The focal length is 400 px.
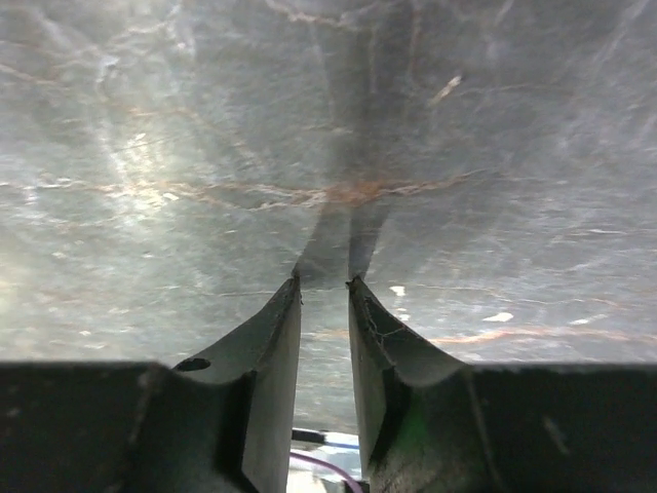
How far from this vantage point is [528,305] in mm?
152

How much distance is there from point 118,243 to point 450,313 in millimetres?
128

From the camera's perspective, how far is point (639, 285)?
0.133m

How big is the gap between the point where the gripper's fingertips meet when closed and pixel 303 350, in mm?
76

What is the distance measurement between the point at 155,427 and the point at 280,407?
0.065m

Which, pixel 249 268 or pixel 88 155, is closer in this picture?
pixel 88 155

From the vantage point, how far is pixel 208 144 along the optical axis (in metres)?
0.096

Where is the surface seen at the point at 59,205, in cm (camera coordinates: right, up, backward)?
(-8.3, 1.3, -12.2)

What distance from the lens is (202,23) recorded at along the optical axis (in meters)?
0.072

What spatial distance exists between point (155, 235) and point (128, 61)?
0.064 metres

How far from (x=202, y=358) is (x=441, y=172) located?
2.71 inches

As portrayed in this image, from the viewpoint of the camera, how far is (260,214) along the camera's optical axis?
0.117 meters

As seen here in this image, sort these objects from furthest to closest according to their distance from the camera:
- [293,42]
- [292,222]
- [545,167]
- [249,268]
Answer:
[249,268] → [292,222] → [545,167] → [293,42]

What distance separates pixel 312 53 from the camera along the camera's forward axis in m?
0.075

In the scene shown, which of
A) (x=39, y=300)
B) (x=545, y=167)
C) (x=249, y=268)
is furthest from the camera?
(x=39, y=300)

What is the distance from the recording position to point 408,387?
0.052 metres

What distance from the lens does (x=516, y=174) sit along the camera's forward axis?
9.6 cm

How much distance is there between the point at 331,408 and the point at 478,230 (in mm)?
253

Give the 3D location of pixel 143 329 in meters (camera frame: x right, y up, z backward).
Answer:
(-0.096, -0.042, -0.207)

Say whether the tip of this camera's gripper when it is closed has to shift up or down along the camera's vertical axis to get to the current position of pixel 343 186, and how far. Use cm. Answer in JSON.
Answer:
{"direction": "up", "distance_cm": 3.3}

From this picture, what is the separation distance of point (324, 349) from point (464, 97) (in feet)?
0.514

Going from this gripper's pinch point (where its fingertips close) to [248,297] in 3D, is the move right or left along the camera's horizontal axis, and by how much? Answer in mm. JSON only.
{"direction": "left", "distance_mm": 31}

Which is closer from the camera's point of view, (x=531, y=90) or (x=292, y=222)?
(x=531, y=90)

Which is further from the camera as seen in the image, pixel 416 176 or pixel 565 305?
pixel 565 305

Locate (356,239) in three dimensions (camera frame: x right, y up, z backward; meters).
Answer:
(0.009, 0.002, -0.125)

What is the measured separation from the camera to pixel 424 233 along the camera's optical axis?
0.119 m

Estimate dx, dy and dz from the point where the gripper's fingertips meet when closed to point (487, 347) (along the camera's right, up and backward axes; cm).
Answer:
(7.8, -3.1, -4.1)
